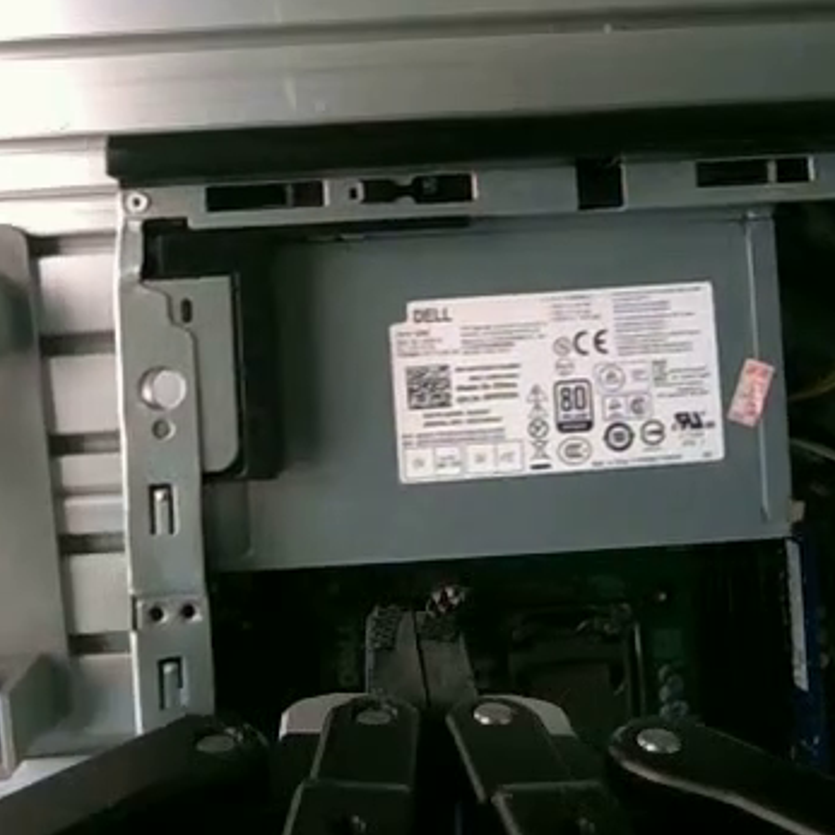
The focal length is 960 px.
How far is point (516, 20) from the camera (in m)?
0.384
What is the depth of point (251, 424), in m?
0.213
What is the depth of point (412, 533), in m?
0.224
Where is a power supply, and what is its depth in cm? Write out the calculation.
Location: (516, 412)
Edges: (279, 401), (759, 371)
Span in the image = √((759 - 279)² + (401 - 371)²) = 481 px
Real span ≈ 11.4 cm
Distance = focal length × real span / span in the image = 960 × 11.4 / 481 = 22.8 cm
